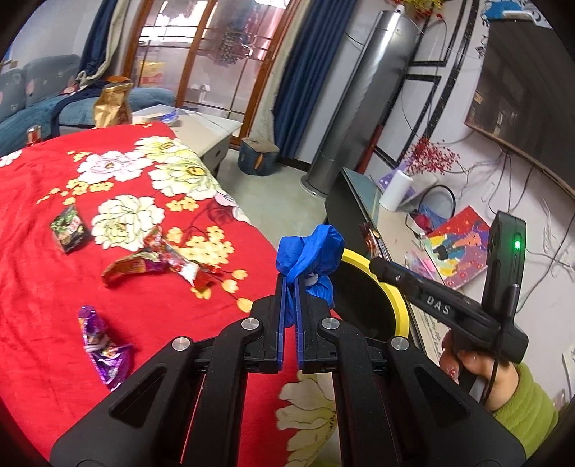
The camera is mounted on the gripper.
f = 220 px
Looking at this photo, what's the depth of the point at (129, 114), in millimeters? Tell me briefly.
The estimated depth of the point at (129, 114) from the camera is 702mm.
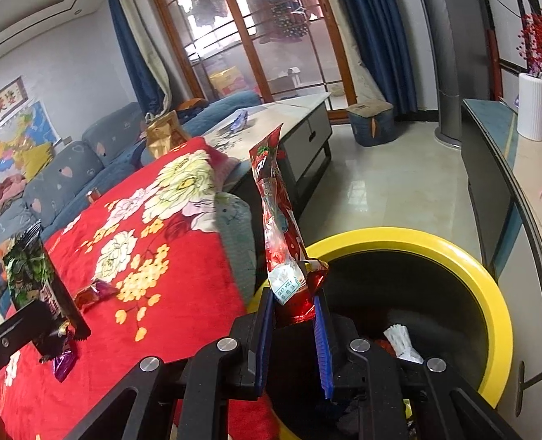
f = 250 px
Looking at this photo, what's the depth of the point at (131, 68), in millimeters? Tell me briefly.
The estimated depth of the point at (131, 68) from the camera is 2089mm.
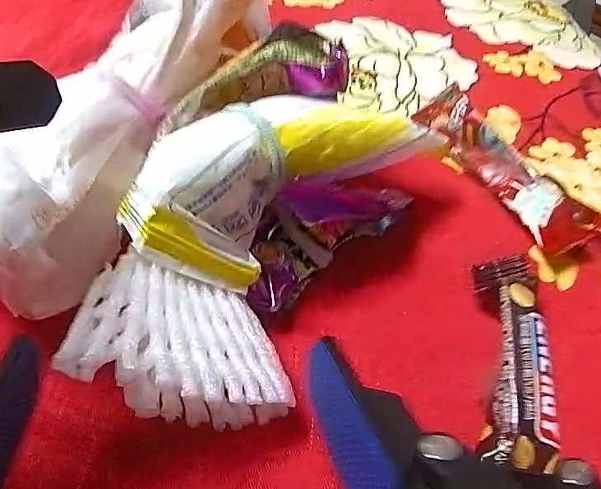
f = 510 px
Looking at this photo, what's the depth of the point at (363, 234), in millimeters? Tell me briefly.
The estimated depth of the point at (363, 234) from the camera is 186mm.
